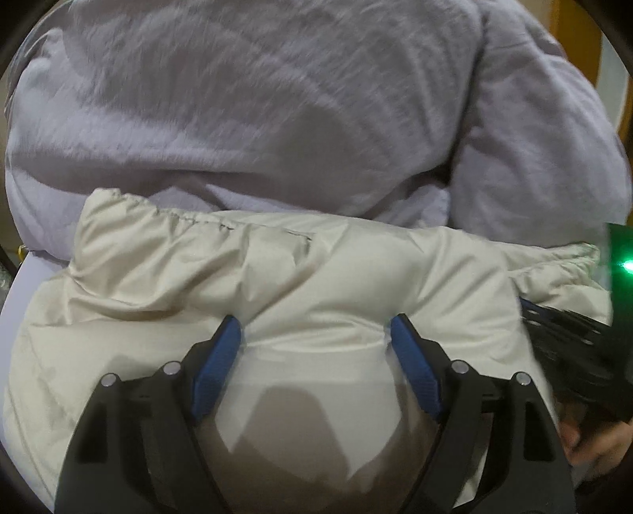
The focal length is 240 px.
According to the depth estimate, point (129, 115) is 5 inches from the camera.
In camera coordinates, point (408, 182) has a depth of 8 inches.
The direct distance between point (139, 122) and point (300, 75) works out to 5 inches.
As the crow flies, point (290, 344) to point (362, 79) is 6 inches.
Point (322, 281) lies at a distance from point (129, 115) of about 7 inches.
